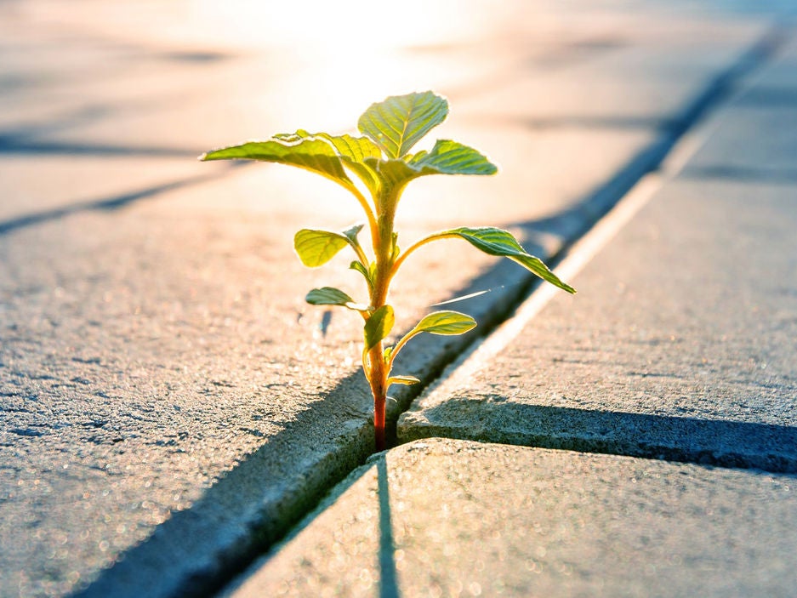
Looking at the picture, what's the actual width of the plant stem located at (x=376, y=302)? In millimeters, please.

Looks like 3 mm.

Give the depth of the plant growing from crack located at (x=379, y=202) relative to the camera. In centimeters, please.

Estimated at 23.5 cm.

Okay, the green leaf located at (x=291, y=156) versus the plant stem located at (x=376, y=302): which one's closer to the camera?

The green leaf.

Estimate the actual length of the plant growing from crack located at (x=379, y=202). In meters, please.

close to 0.057 m

